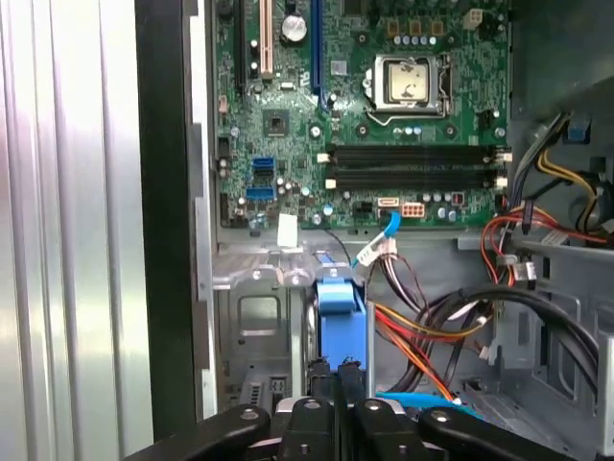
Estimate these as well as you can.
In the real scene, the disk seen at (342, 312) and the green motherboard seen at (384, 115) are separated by 20.0 cm, point to point.
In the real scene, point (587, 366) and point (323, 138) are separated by 23.7 cm, point to point.
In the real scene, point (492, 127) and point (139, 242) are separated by 32.0 cm, point to point.
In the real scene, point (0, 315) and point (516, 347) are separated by 42.9 cm, point to point.
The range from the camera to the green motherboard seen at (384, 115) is 31.6 cm.
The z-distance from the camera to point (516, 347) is 29.1 cm.
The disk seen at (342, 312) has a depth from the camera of 17.7 cm.
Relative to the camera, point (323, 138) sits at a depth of 31.4 cm.
